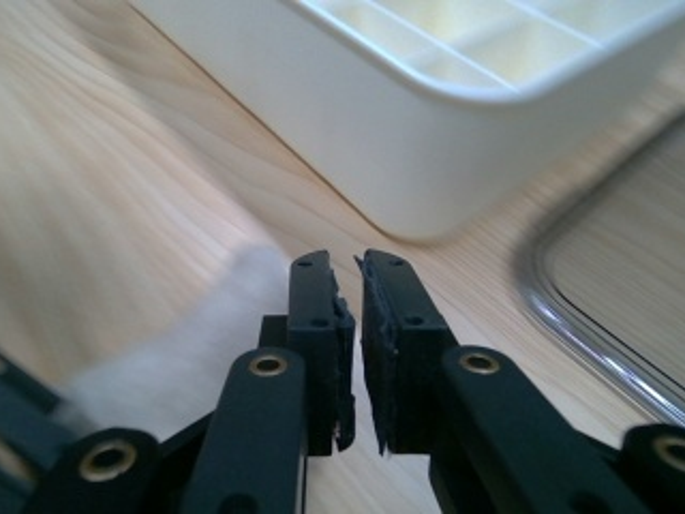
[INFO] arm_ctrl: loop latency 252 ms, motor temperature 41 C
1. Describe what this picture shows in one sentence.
A black two-fingered gripper points across a pale wooden surface towards a white container with divided compartments, with a shiny metallic-rimmed object to the right and a blurry greyish-white patch to the left.
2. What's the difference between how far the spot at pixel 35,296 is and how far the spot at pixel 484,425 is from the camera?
11.0 centimetres
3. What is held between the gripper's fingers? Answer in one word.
Nothing
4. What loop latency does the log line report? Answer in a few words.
252 ms
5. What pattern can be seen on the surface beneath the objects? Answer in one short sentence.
It has a light wood-grain pattern.
